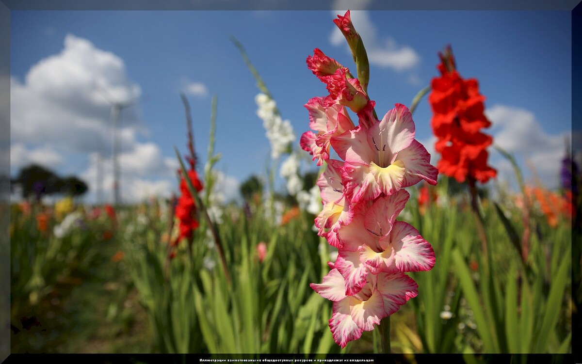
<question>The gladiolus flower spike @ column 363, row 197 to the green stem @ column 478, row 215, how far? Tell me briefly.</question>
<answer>My estimate is 671 millimeters.</answer>
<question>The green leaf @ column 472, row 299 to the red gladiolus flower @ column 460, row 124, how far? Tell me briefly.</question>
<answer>My estimate is 462 millimeters.</answer>
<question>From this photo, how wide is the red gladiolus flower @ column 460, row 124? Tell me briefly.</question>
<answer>I'd estimate 146 millimeters.</answer>
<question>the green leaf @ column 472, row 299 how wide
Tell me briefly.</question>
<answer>26 millimeters wide.</answer>
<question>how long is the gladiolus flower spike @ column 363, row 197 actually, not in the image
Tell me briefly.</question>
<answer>Probably 360 millimeters.</answer>
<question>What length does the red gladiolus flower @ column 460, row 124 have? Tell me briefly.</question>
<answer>344 millimeters or so.</answer>
